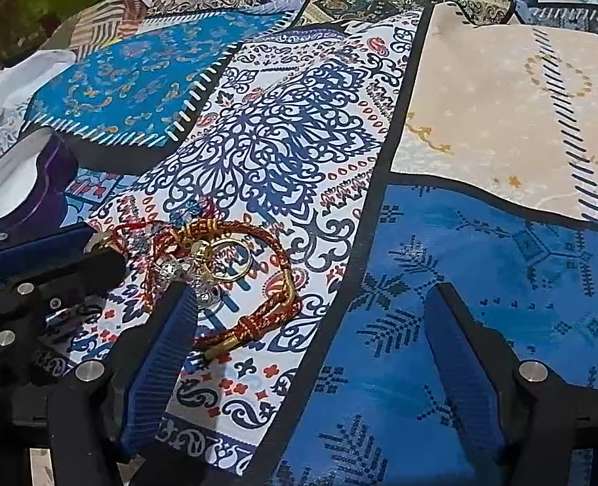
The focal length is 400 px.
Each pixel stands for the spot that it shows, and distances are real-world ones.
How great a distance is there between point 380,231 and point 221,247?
0.065 meters

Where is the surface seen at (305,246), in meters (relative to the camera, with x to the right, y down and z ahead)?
(0.003, 0.001, 0.157)

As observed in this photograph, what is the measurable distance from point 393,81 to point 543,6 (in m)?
0.369

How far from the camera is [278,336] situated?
0.431 ft

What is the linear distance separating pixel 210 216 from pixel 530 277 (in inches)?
5.33

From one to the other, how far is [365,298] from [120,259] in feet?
0.335

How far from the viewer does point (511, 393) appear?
6.9 cm

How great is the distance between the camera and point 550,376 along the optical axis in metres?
0.070

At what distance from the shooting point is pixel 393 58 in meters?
0.224

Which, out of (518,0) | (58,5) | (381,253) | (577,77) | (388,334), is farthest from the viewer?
(58,5)

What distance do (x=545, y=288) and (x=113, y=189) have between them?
0.863 feet

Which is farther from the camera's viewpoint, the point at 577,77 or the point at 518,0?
the point at 518,0

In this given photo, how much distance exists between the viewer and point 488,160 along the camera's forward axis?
17.5 cm

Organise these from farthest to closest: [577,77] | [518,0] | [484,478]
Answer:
[518,0] > [577,77] > [484,478]

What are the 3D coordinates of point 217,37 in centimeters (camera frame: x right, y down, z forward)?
(-8.8, -21.4, 38.2)

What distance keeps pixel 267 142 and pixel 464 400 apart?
0.480 ft

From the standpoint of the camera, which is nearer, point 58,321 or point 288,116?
point 58,321

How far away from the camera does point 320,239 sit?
0.518ft

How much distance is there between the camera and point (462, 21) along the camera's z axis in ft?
0.898

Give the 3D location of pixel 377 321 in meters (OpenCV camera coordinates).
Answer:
(0.024, 0.025, 0.124)

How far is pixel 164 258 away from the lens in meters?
0.170

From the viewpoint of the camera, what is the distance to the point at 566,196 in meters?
0.160

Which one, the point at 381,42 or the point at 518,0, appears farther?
the point at 518,0
